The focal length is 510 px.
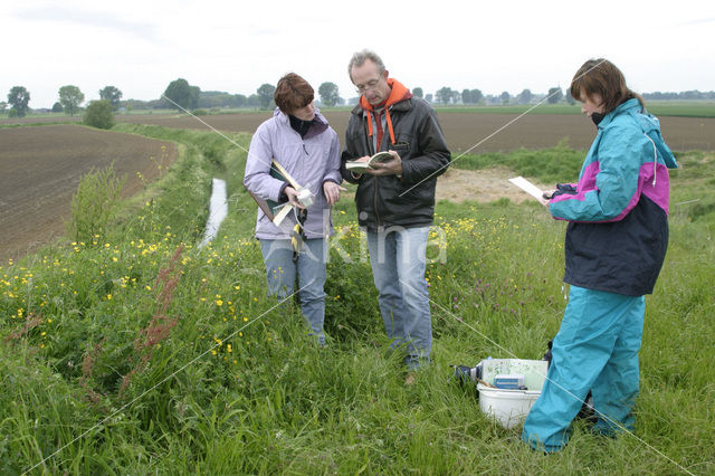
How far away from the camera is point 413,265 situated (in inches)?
117

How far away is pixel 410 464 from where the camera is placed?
2186 millimetres

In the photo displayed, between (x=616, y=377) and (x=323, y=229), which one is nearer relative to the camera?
(x=616, y=377)

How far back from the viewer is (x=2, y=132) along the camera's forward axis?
1264 inches

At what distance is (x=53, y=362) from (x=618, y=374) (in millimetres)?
2637

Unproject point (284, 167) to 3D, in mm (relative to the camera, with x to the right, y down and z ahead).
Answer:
(-450, -436, 3154)

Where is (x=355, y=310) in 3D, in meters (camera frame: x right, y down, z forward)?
(-0.01, 0.53, 3.78)

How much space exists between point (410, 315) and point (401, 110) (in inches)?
47.5

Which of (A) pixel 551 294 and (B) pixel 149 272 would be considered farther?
(A) pixel 551 294

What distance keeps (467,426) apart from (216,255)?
2.43 metres

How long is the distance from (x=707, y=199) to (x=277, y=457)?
410 inches

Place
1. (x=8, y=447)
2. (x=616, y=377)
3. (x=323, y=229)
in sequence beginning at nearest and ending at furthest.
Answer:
(x=8, y=447)
(x=616, y=377)
(x=323, y=229)

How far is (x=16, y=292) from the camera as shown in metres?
3.07

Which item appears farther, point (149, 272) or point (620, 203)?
point (149, 272)

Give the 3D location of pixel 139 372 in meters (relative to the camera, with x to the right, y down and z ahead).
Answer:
(-0.98, 0.60, 2.30)

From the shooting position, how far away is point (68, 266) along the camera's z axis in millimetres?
3555

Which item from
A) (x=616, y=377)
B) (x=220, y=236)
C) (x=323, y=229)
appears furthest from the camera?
(x=220, y=236)

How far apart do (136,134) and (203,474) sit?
3721cm

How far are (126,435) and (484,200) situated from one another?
12.4m

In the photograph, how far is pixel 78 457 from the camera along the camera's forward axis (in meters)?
1.91

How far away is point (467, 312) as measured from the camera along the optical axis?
3.81 meters

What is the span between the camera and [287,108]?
3.01 metres

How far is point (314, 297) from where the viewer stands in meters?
3.20
